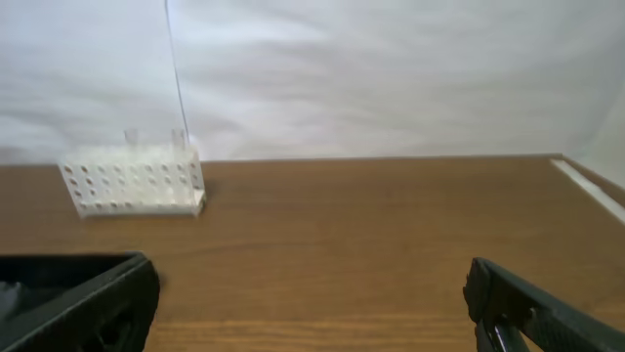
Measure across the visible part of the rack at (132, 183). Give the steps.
True size ≈ 18.9 cm
Edges: (68, 187), (202, 171)
Apparent size = √((202 − 68)² + (187 − 171)²) = 135 px
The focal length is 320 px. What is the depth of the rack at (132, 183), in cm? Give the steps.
Depth = focal length × true size ÷ apparent size = 320 × 18.9 ÷ 135 = 44.8 cm
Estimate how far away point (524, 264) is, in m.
0.381
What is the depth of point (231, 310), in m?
0.326
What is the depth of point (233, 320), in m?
0.315
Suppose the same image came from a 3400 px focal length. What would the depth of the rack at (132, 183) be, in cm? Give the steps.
Depth = focal length × true size ÷ apparent size = 3400 × 18.9 ÷ 135 = 476.0 cm
